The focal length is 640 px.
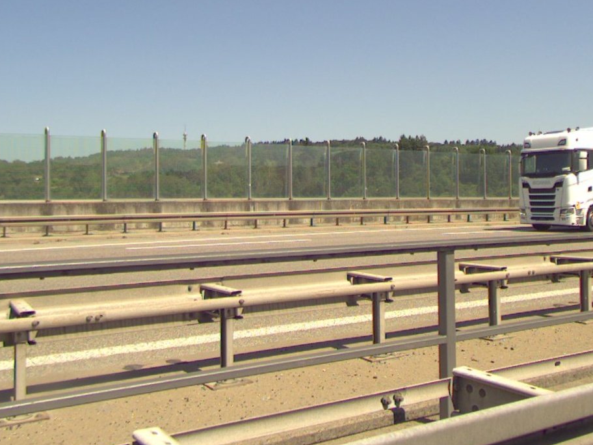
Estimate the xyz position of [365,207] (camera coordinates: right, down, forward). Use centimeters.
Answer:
(298, -63, 2824)

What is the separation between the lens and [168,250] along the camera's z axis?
603 inches

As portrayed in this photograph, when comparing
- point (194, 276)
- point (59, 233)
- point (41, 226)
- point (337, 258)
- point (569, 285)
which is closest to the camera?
point (569, 285)

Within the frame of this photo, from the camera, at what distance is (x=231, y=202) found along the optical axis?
25.9m

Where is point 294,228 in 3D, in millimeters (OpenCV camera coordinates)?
(-95, 202, 24282)

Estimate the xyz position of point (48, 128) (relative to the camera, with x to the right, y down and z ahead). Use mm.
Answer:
(-8691, -3143, 21943)

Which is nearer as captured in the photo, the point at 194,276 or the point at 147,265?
the point at 194,276

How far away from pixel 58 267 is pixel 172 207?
1243 centimetres

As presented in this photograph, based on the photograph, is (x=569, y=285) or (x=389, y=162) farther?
(x=389, y=162)

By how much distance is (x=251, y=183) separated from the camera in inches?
1039

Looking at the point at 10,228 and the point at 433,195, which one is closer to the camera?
the point at 10,228

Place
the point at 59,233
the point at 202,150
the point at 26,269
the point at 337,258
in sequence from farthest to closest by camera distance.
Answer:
1. the point at 202,150
2. the point at 59,233
3. the point at 337,258
4. the point at 26,269

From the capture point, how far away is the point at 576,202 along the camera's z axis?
2547 centimetres

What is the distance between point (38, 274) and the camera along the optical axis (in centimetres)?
1087

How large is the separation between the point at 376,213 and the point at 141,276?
20440mm

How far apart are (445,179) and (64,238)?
1977 centimetres

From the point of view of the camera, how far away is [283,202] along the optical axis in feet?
89.1

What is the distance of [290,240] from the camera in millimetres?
18108

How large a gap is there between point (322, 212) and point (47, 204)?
35.8ft

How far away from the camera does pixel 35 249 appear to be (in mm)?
15962

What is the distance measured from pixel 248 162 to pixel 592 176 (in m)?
13.5

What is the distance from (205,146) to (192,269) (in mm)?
14237

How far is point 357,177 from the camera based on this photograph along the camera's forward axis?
1172 inches
